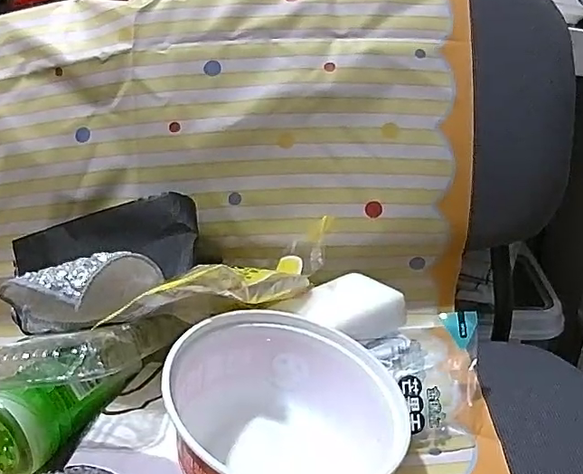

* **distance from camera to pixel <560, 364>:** 43.8 centimeters
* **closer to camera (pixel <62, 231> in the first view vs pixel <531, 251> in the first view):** Pixel <62, 231> in the first view
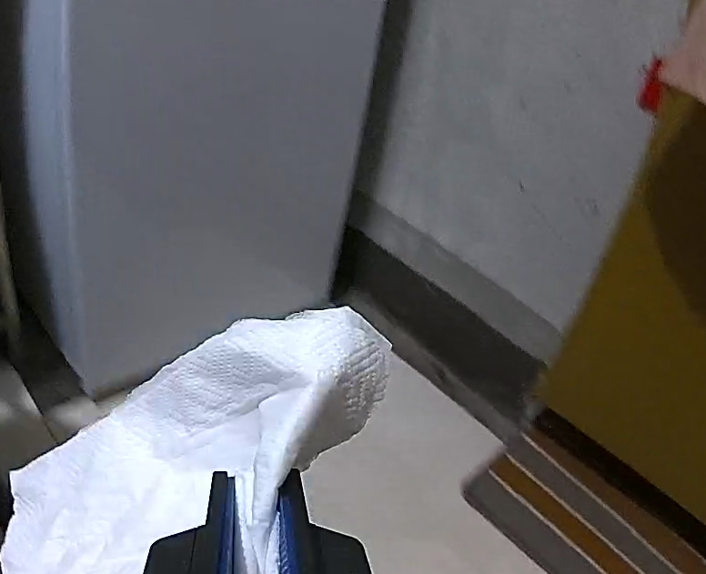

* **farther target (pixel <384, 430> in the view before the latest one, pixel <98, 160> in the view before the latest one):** Pixel <98, 160> in the view before the latest one
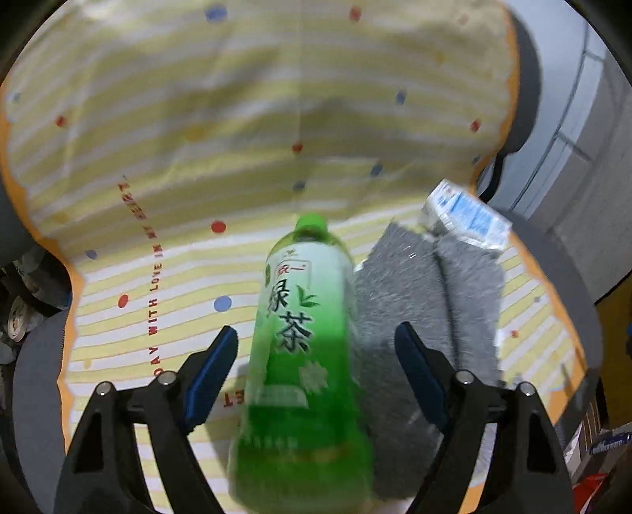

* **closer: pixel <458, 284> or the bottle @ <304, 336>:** The bottle @ <304, 336>
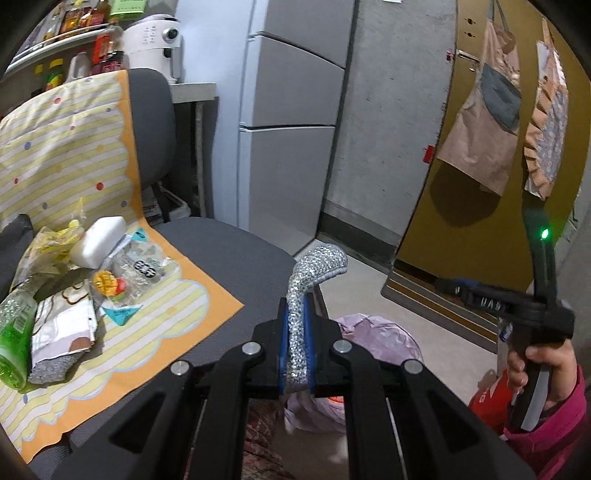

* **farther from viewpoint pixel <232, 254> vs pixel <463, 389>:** Pixel <463, 389>
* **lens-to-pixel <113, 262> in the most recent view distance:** 26.4 centimeters
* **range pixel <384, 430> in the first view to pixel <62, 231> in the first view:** 31.3 centimeters
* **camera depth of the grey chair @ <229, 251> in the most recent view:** 34.9 centimeters
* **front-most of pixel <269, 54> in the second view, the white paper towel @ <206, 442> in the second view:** The white paper towel @ <206, 442> in the second view
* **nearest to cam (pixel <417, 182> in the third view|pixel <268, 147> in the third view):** Pixel <268, 147> in the third view
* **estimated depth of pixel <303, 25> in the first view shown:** 47.7 centimeters
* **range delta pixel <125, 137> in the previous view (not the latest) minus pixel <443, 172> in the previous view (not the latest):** -14.1 centimeters
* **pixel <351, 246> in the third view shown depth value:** 23.2 centimeters
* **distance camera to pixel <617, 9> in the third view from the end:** 65.3 centimeters
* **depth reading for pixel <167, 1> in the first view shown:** 47.6 centimeters
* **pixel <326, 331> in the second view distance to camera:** 11.9 centimeters
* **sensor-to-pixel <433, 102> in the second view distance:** 90.8 centimeters
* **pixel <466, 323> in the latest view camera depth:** 82.2 centimeters
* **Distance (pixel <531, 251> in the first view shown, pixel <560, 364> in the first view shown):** 46.9 centimeters
